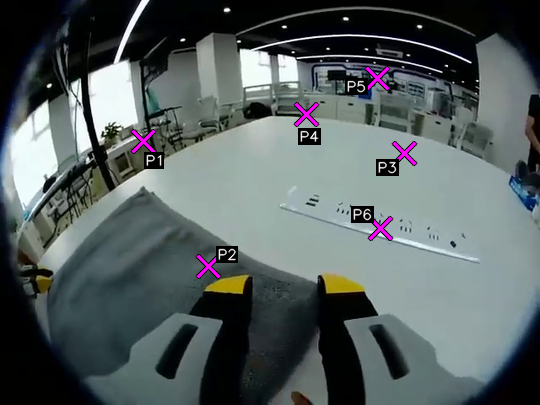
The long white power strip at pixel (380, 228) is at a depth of 0.6 feet.
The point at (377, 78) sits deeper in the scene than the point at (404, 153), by 12.4 feet.
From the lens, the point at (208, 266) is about 0.5 feet away.
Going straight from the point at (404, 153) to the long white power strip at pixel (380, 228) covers 1.0 feet.
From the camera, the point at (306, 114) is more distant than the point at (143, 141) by 3.3 feet.
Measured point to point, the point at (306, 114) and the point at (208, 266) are 8.7 feet apart.
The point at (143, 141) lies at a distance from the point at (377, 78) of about 20.4 feet.
